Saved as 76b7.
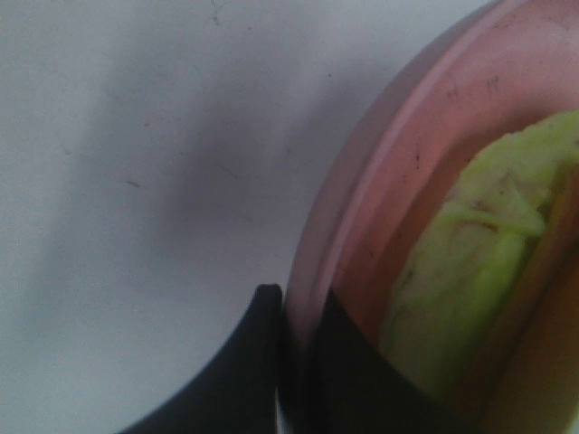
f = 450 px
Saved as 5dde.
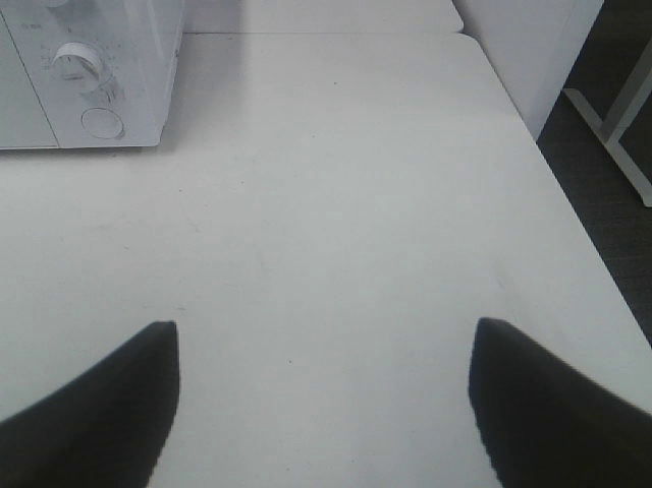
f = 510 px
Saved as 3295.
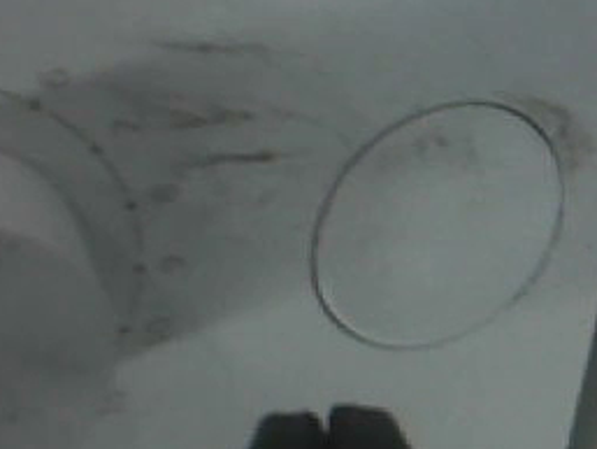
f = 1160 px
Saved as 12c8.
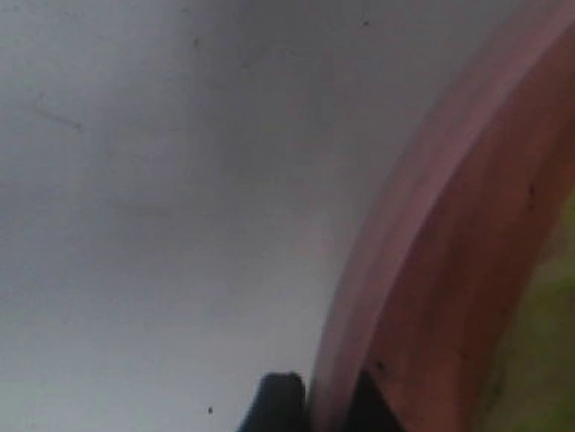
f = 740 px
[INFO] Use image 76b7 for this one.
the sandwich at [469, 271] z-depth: 4.8 inches
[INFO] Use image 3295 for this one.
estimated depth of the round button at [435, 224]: 5.7 inches
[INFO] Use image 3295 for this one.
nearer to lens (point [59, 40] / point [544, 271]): point [59, 40]
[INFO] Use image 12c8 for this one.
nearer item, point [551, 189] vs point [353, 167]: point [551, 189]
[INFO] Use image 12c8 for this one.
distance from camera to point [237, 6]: 6.5 inches
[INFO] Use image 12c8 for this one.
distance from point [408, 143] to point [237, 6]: 2.2 inches
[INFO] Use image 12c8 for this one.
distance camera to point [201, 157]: 6.8 inches
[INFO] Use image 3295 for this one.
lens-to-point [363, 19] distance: 5.1 inches
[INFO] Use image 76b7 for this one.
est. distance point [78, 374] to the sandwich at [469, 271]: 6.5 inches
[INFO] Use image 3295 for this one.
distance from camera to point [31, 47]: 4.6 inches
